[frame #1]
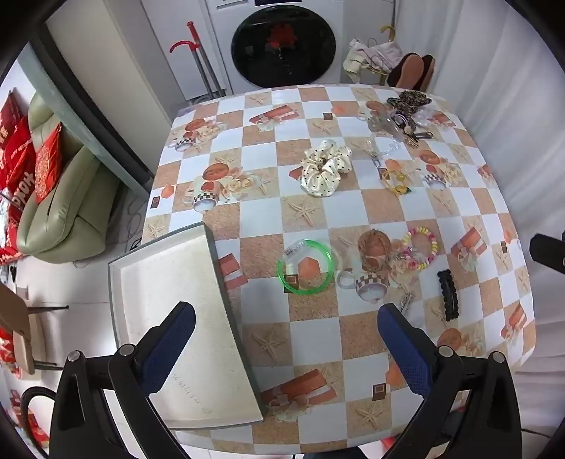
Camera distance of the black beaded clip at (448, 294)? around 10.0 in
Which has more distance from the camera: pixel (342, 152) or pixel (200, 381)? pixel (342, 152)
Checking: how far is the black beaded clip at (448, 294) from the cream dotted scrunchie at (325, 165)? around 10.9 in
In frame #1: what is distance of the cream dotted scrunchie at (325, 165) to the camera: around 12.5 in
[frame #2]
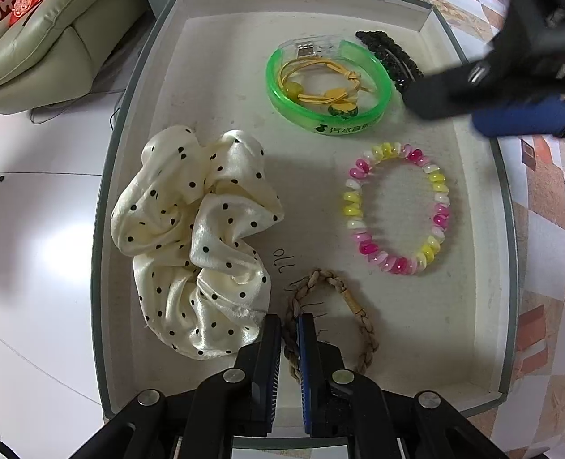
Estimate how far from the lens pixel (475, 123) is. around 4.2 in
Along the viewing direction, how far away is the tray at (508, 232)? around 4.4 in
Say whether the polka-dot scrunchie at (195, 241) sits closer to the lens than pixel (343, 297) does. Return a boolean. true
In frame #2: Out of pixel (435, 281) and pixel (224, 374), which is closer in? pixel (224, 374)
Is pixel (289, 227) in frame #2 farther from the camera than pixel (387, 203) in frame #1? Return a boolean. false
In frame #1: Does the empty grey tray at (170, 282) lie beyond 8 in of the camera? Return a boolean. true
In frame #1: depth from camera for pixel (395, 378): around 9.1 in
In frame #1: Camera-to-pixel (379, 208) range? around 12.6 in
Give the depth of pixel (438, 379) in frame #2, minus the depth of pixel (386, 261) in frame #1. -6.6 in
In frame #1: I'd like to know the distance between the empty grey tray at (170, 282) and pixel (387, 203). around 14.5 in
